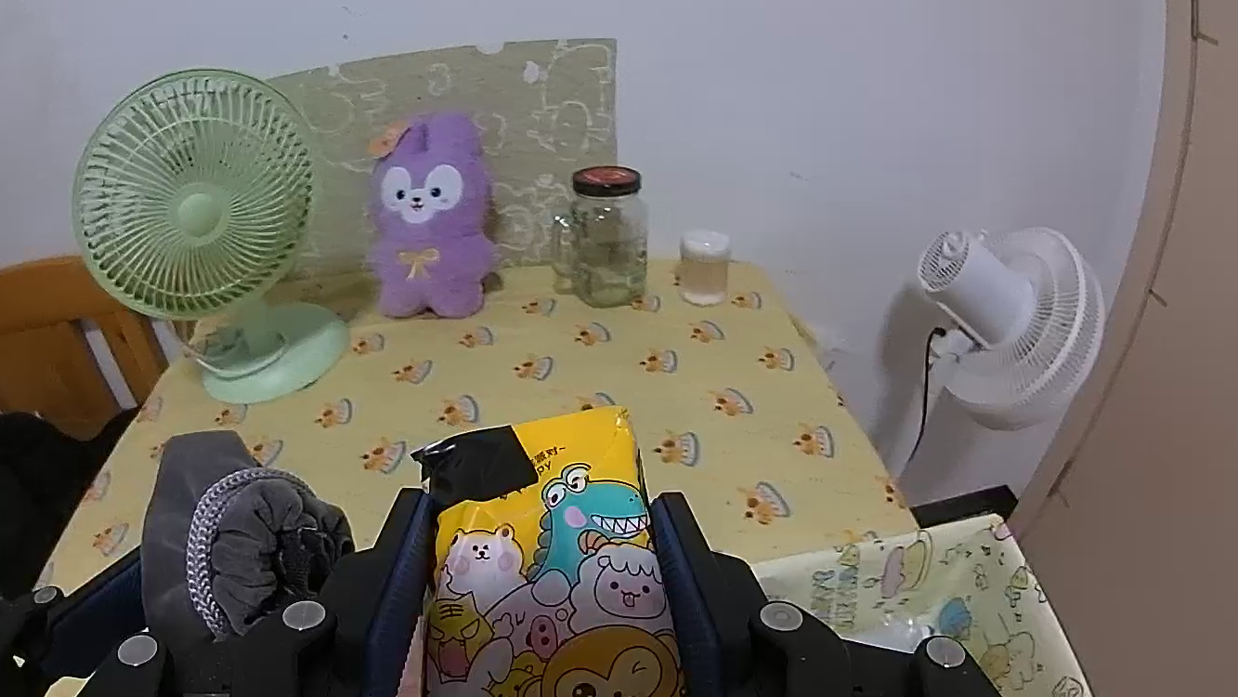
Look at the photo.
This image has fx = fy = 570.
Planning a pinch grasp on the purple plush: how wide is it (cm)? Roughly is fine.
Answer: 12 cm
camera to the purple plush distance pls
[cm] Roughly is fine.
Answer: 58 cm
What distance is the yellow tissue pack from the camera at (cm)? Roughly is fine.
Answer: 9 cm
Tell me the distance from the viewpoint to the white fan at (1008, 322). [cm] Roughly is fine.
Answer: 55 cm
